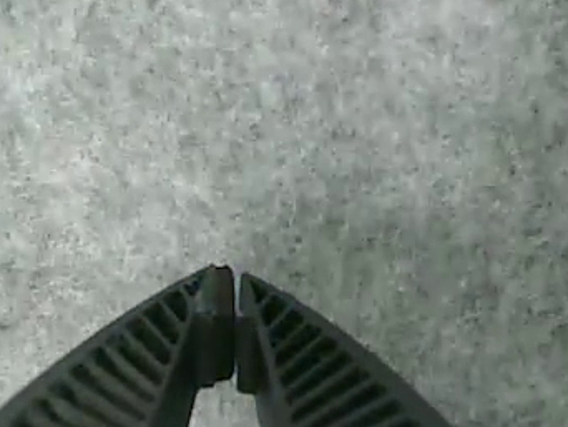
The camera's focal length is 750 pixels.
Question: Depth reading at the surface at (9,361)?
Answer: That's 142 millimeters.

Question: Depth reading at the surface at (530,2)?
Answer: That's 134 millimeters.

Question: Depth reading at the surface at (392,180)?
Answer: That's 136 millimeters.

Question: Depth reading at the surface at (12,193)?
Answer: That's 143 millimeters.

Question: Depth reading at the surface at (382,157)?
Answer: That's 136 millimeters.

